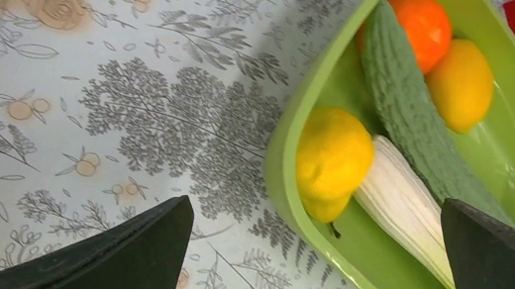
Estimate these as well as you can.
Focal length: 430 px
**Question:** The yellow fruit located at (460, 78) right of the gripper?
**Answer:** Yes

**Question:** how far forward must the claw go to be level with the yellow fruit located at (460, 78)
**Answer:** Approximately 22.0 cm.

